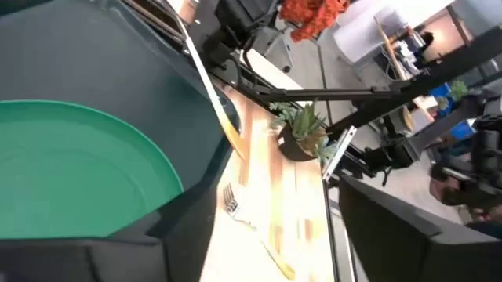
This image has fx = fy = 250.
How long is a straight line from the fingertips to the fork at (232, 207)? 0.319 meters.
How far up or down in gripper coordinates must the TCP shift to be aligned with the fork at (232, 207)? Down 0.183 meters.
